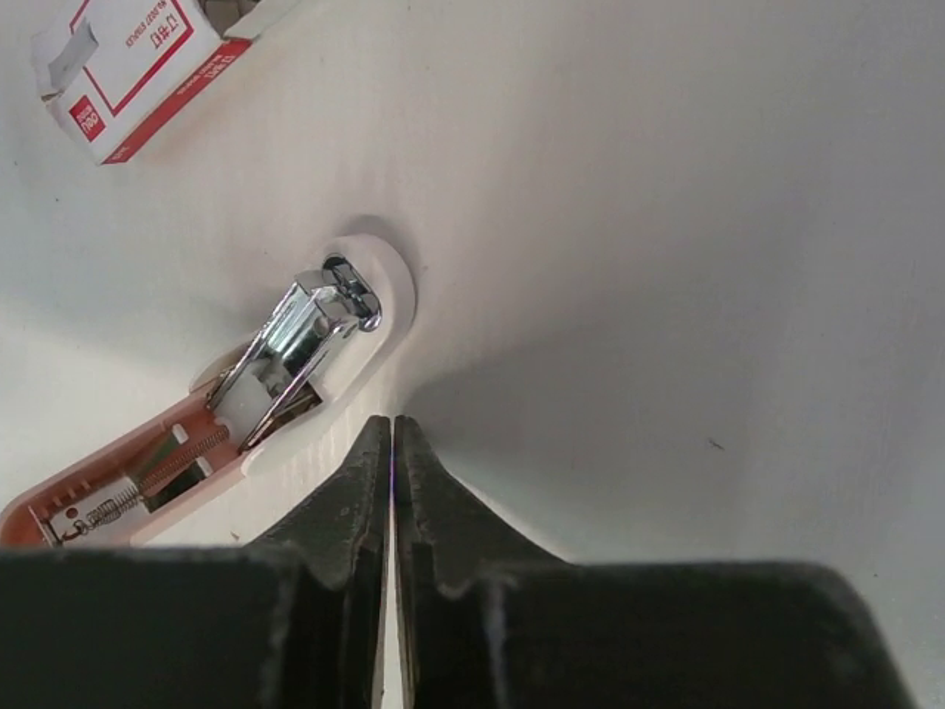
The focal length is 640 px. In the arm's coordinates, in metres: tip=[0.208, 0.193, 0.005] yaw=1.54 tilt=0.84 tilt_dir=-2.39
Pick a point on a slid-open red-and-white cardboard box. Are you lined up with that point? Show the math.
Slid-open red-and-white cardboard box: at (130, 55)
Where the gripper would land if it went straight down: (400, 423)
Offset right in the image ≈ -0.075 m
Offset up in the image ≈ 0.084 m
Image right, in the arm's axes = (cos(yaw), sin(yaw)) = (cos(1.54), sin(1.54)) = (0.031, 1.000)
Image up, in the arm's axes = (-sin(yaw), cos(yaw)) = (-1.000, 0.031)
Move = offset right * image right + offset up * image up = -0.075 * (0.031, 1.000) + 0.084 * (-1.000, 0.031) = (-0.086, -0.072) m
Target = tip + move = (0.208, 0.193) + (-0.086, -0.072) = (0.122, 0.121) m
Distance to move = sqrt((-0.086)^2 + (-0.072)^2) = 0.112 m
Lined up (within 0.02 m)? 0.112 >= 0.02, so no
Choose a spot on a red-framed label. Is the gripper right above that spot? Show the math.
Red-framed label: at (166, 28)
Where the gripper would land if it went straight down: (400, 423)
Offset right in the image ≈ -0.059 m
Offset up in the image ≈ 0.088 m
Image right, in the arm's axes = (cos(yaw), sin(yaw)) = (cos(1.54), sin(1.54)) = (0.031, 1.000)
Image up, in the arm's axes = (-sin(yaw), cos(yaw)) = (-1.000, 0.031)
Move = offset right * image right + offset up * image up = -0.059 * (0.031, 1.000) + 0.088 * (-1.000, 0.031) = (-0.090, -0.056) m
Target = tip + move = (0.208, 0.193) + (-0.090, -0.056) = (0.118, 0.137) m
Distance to move = sqrt((-0.090)^2 + (-0.056)^2) = 0.106 m
Lined up (within 0.02 m)? 0.106 >= 0.02, so no
